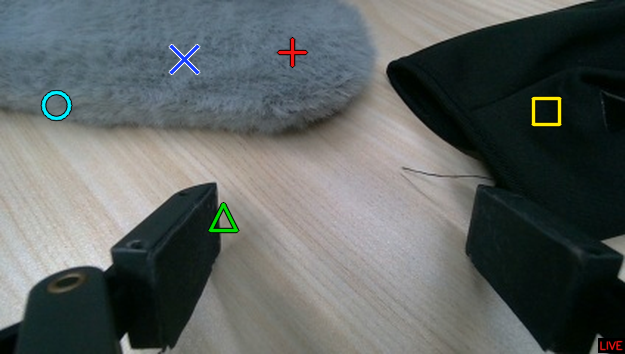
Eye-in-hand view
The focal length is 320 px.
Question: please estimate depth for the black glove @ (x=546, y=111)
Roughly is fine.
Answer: About 114 mm.

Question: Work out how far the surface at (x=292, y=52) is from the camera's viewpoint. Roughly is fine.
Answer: About 123 mm.

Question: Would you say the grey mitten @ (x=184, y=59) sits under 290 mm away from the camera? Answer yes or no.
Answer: Yes.

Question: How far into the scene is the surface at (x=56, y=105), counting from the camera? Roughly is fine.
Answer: About 126 mm.

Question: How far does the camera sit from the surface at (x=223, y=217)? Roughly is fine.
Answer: About 112 mm.

